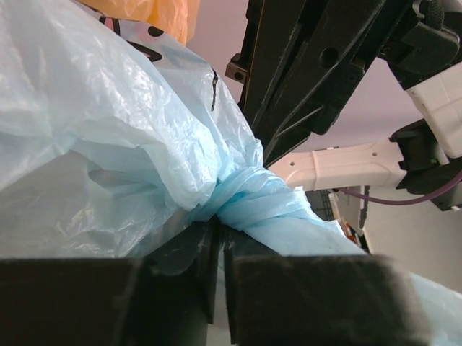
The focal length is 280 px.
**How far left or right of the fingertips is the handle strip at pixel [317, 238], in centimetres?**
right: 3.1 centimetres

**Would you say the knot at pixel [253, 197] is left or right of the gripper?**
right

